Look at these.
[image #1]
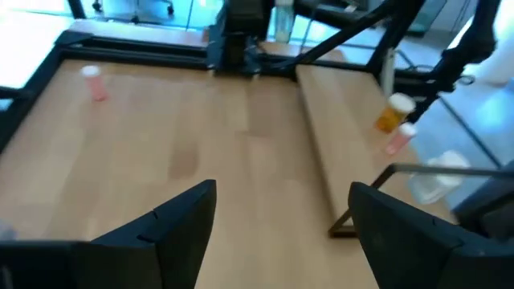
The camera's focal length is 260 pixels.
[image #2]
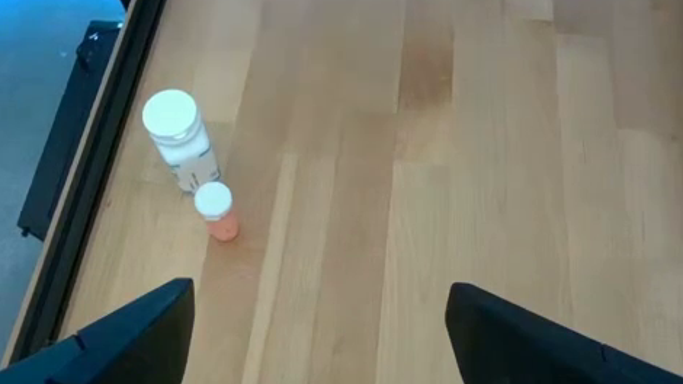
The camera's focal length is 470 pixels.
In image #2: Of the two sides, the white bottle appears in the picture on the left.
